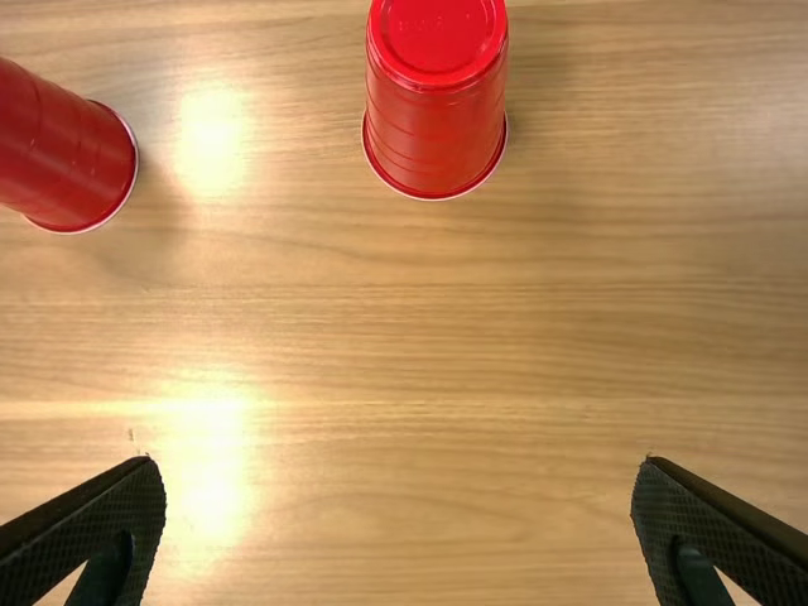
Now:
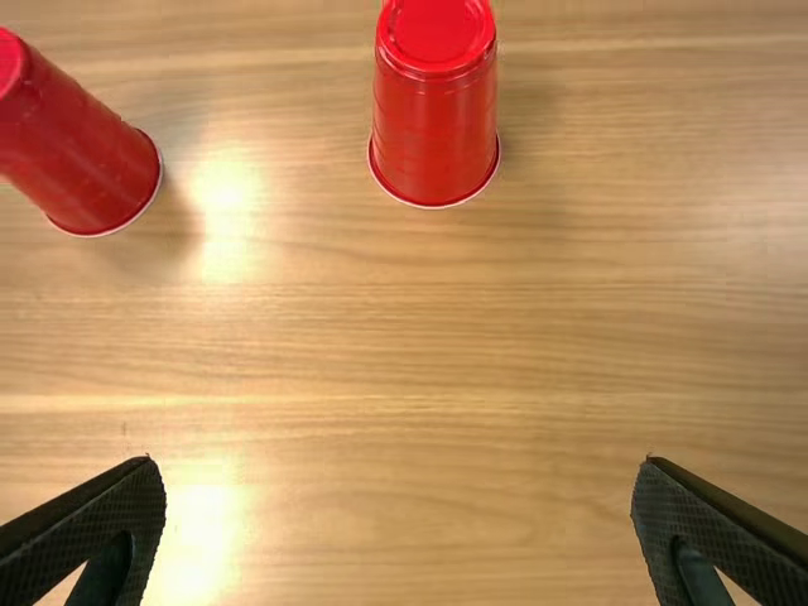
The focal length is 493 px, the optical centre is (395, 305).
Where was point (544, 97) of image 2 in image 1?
[558, 65]
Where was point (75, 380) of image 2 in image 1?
[75, 386]
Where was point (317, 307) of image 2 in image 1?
[314, 310]
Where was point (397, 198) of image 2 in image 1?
[394, 189]
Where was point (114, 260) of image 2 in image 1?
[98, 260]
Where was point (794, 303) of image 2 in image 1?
[807, 305]
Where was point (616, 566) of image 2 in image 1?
[604, 559]
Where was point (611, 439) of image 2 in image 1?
[607, 443]
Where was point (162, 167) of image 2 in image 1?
[137, 151]
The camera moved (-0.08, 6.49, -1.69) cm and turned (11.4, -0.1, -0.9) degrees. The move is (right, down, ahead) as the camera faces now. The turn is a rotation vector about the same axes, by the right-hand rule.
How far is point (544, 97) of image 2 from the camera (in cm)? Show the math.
Match in image 1: (558, 65)
Lens distortion: small
Corrected for the turn = (558, 65) rotated by (-11.4, 0.1, 0.9) degrees = (550, 179)
Shift in y = 179 − 97 = 82 px
Pixels from centre = 179 − 305 = -126 px
Depth = (focal length × move down − pixels from centre × move ahead) ÷ shift = (493 × 6.49 − (-126) × (-1.69)) ÷ 82 = (3199.57 − 212.94) ÷ 82 = 2986.63 ÷ 82 = 36.4 cm
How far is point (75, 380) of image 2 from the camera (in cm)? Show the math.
Match in image 1: (75, 386)
Lens distortion: small
Corrected for the turn = (75, 386) rotated by (-11.4, 0.1, 0.9) degrees = (57, 486)
Shift in y = 486 − 380 = 106 px
Pixels from centre = 486 − 305 = 181 px
Depth = (focal length × move down − pixels from centre × move ahead) ÷ shift = (493 × 6.49 − 181 × (-1.69)) ÷ 106 = (3199.57 − (-305.89)) ÷ 106 = 3505.46 ÷ 106 = 33.1 cm
